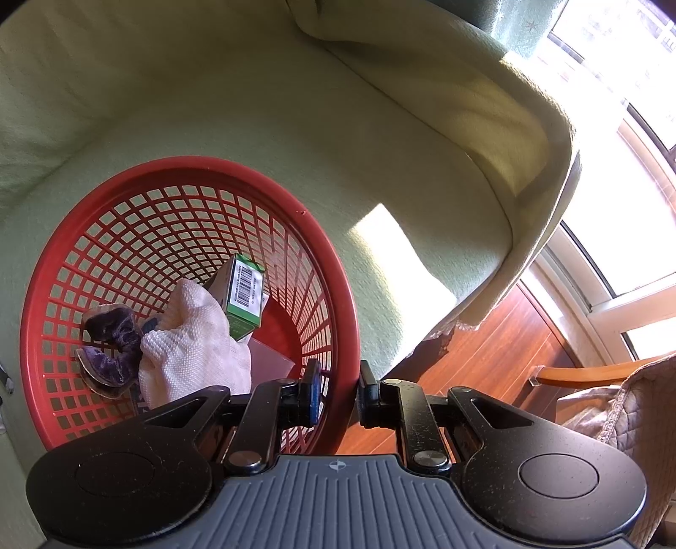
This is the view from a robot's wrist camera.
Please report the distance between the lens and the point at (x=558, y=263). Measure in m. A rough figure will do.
0.79 metres
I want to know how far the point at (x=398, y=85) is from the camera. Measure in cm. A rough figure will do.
41 centimetres
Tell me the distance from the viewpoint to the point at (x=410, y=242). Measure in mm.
363 millimetres
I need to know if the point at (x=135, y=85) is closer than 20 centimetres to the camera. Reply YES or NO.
NO
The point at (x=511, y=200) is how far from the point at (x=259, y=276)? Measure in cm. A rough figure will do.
37 centimetres
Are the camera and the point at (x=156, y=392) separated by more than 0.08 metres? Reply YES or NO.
YES
